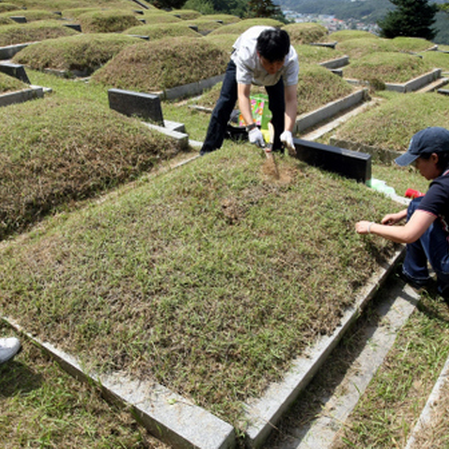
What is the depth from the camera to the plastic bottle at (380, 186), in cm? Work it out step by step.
Edge pixels: (367, 182), (396, 191)
Real span across the line of sight ≈ 30.7 cm
Span in the image = √((396 − 367)² + (191 − 182)²) = 30 px
Focal length ≈ 420 px
Depth = focal length × real span / span in the image = 420 × 30.7 / 30 = 429.8 cm
